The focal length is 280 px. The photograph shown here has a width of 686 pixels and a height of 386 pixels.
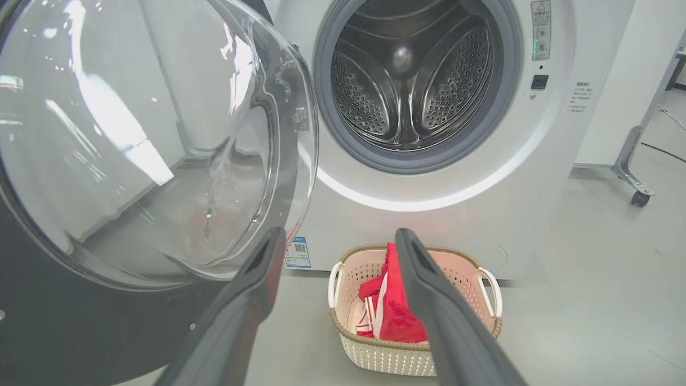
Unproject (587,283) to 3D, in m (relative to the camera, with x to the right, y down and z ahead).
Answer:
(0.605, 0.223, 0.637)

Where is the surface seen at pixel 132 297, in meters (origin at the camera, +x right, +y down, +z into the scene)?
(-0.173, 0.085, 0.216)

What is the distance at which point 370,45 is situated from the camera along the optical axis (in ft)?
2.52

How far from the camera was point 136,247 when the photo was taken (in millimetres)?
206

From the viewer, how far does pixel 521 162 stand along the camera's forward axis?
0.47 m

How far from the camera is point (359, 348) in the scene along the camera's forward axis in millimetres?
414

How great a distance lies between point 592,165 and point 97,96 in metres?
1.41

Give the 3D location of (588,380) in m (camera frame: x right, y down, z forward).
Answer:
(0.446, 0.339, 0.447)

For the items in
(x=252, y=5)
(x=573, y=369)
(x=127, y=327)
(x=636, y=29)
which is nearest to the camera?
(x=127, y=327)

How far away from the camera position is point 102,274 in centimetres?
19.4

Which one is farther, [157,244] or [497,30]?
[497,30]

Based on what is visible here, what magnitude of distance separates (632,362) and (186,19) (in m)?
0.86

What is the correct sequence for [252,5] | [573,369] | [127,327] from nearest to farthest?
[127,327] → [252,5] → [573,369]

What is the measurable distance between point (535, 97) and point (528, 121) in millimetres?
40

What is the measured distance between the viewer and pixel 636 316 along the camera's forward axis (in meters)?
0.55

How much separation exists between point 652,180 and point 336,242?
4.415 feet

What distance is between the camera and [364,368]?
488mm

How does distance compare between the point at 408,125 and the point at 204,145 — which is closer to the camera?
the point at 204,145

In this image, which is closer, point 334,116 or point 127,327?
point 127,327

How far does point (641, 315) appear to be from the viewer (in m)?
0.55

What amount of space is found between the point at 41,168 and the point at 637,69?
1.36 metres

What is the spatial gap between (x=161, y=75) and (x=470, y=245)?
0.59 metres

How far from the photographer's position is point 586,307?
22.77 inches
